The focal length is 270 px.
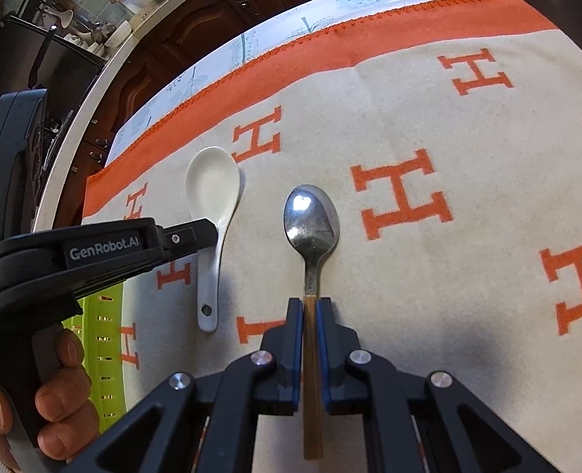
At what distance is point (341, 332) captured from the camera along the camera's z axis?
9.5 cm

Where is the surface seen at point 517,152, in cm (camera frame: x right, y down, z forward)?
(12.5, -4.7, 10.1)

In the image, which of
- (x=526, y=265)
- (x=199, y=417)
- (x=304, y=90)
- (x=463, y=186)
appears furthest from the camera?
(x=304, y=90)

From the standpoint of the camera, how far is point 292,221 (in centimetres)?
14.0

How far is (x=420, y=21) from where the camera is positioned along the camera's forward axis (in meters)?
0.156

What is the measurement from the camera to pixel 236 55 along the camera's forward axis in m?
0.279

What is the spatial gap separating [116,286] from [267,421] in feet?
0.673

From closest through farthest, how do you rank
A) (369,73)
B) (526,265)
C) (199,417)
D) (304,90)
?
(199,417), (526,265), (369,73), (304,90)

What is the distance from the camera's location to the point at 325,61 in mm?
188

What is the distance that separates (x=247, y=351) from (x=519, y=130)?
21.2 centimetres

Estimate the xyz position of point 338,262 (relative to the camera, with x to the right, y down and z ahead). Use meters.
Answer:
(0.025, 0.013, 0.137)

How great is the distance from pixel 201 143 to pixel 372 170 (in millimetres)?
167

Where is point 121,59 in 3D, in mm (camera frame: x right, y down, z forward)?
(-475, -479, 489)

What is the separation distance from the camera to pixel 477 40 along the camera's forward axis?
0.414ft

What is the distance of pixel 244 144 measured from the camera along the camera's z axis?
19.9 centimetres

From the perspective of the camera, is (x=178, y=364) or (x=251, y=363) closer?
(x=251, y=363)

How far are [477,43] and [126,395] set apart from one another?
456 millimetres

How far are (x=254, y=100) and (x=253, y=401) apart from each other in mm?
225

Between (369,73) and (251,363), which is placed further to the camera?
(369,73)

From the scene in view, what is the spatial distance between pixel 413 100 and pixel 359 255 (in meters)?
0.107

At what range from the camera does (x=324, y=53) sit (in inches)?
7.57

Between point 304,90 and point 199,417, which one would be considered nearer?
point 199,417

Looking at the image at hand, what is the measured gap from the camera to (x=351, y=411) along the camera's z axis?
0.212 ft
